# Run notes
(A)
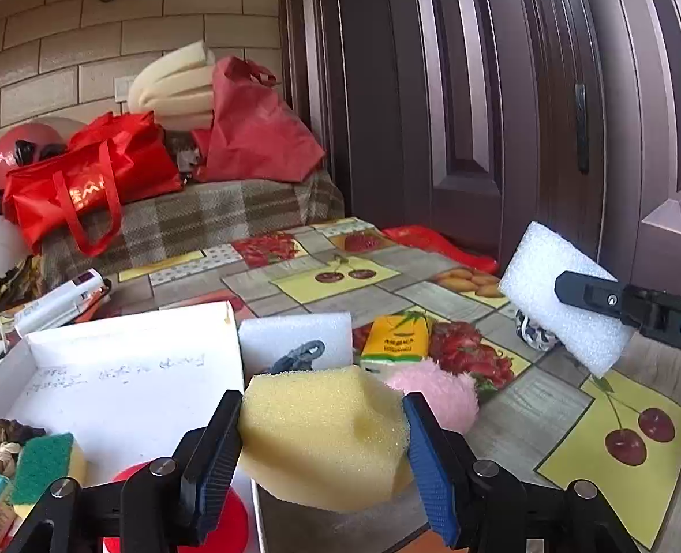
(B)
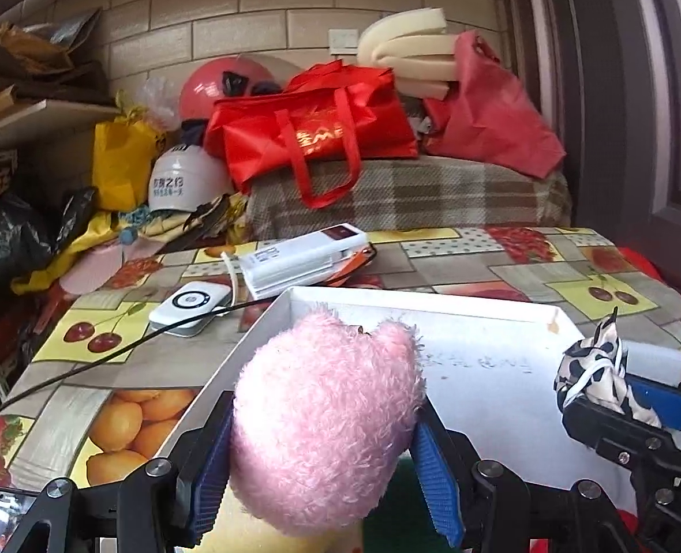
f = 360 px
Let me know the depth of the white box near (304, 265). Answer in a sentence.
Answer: The white box near (304, 265) sits 38.6 cm from the camera.
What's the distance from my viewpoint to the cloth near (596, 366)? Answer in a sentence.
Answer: In this image, the depth of the cloth near (596, 366) is roughly 12.4 cm.
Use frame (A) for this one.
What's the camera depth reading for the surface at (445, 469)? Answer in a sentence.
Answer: Seen from the camera, the surface at (445, 469) lies at a depth of 7.3 cm.
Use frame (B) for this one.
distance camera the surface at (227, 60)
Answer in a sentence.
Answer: The surface at (227, 60) appears at a camera distance of 68.9 cm.
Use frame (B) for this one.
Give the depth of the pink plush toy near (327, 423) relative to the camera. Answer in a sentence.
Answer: The pink plush toy near (327, 423) sits 8.7 cm from the camera.
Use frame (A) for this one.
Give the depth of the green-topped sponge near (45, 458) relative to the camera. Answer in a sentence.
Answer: The scene depth at the green-topped sponge near (45, 458) is 13.7 cm.
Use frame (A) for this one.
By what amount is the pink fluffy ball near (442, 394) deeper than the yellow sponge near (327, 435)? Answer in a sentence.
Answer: The pink fluffy ball near (442, 394) is more remote from the camera than the yellow sponge near (327, 435) by 10.0 cm.
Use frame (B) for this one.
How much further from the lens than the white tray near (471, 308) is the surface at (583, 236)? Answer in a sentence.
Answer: The surface at (583, 236) is farther from the camera than the white tray near (471, 308) by 27.1 cm.
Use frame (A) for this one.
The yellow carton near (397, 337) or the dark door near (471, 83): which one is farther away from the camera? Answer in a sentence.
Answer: Between the yellow carton near (397, 337) and the dark door near (471, 83), the one lying at greater depth is the dark door.
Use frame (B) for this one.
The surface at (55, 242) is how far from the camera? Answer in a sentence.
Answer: The depth of the surface at (55, 242) is 62.8 cm.
